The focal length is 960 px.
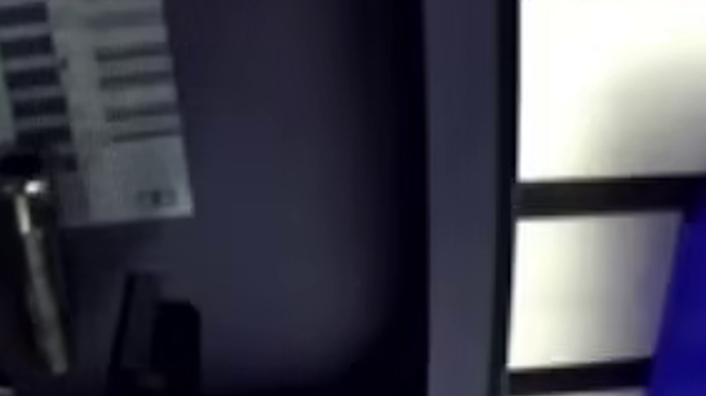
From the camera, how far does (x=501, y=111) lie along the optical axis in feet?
0.507

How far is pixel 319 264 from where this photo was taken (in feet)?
0.632

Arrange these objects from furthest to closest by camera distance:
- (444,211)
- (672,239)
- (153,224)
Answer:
(672,239) > (153,224) > (444,211)

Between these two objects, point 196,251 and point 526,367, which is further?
point 526,367

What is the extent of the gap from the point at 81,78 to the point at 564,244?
4.19 inches

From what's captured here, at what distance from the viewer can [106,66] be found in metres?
0.167

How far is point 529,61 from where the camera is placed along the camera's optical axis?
0.598 ft

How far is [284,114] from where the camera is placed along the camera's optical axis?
0.576 ft

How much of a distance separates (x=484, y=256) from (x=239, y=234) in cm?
4.9

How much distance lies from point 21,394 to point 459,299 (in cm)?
9.8

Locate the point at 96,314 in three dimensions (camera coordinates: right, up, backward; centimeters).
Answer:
(-5.2, -2.4, -19.2)

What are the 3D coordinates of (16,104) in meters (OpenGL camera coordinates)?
(-0.061, 0.017, -0.168)

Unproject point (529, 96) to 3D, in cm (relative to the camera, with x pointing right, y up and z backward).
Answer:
(3.5, 2.0, -18.6)

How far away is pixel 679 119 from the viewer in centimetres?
19.2

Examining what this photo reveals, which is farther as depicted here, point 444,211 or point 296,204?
point 296,204

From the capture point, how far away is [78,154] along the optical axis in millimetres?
174

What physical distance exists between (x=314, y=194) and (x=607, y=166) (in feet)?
0.203

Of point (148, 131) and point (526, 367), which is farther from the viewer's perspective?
point (526, 367)

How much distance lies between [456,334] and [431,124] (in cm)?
4.3

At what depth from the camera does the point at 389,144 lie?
181 mm

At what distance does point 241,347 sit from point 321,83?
61mm

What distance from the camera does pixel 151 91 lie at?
6.69 inches

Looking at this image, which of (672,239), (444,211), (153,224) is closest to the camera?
(444,211)
